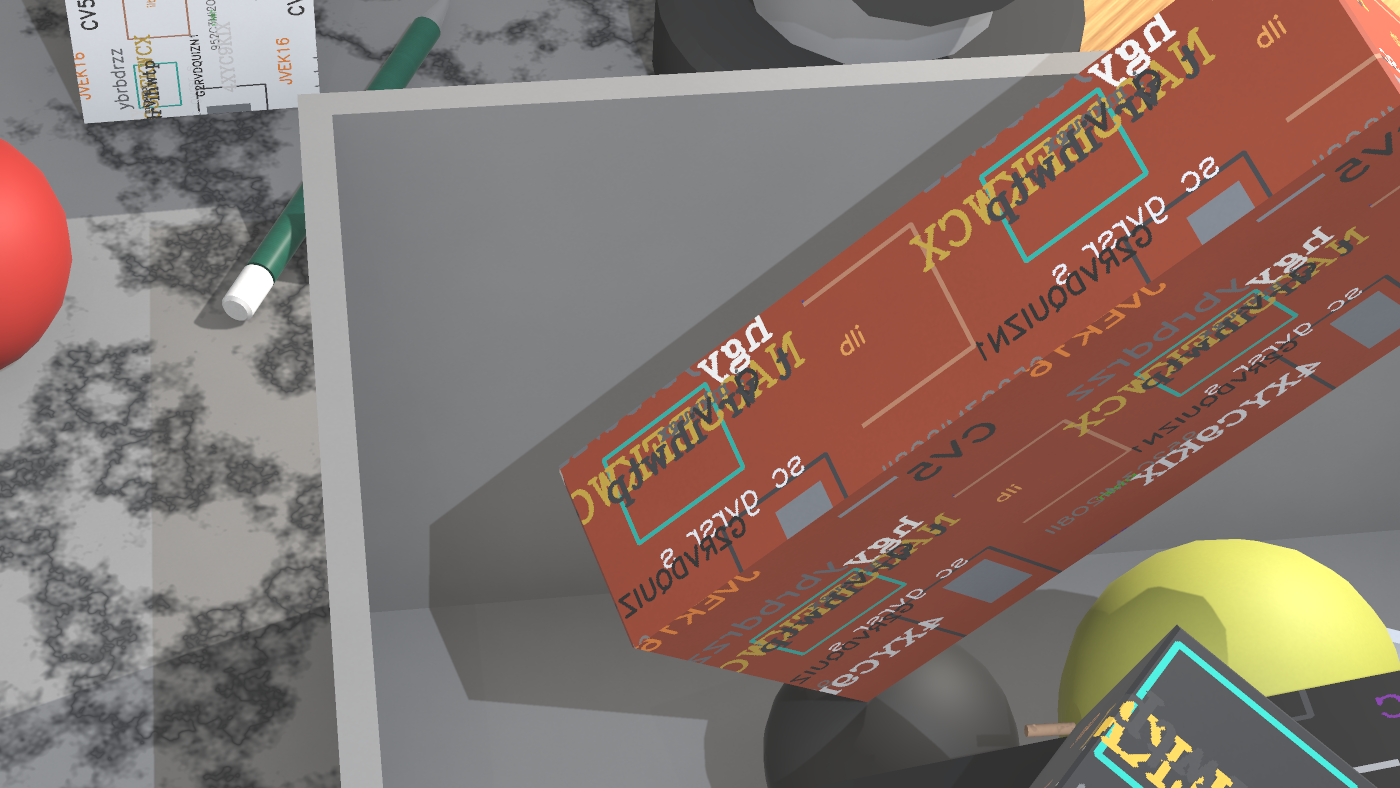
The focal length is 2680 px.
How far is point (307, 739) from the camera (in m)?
0.646
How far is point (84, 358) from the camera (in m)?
0.725
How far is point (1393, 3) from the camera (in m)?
0.857
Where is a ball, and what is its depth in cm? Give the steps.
Pixel: (887, 725)
Edge pixels: (764, 738), (1002, 691)
Span in the image = √((1002 - 764)² + (738 - 691)²) = 243 px
Physical span ≈ 5.3 cm
Depth = focal length × physical span / span in the image = 2680 × 5.3 / 243 = 58.5 cm
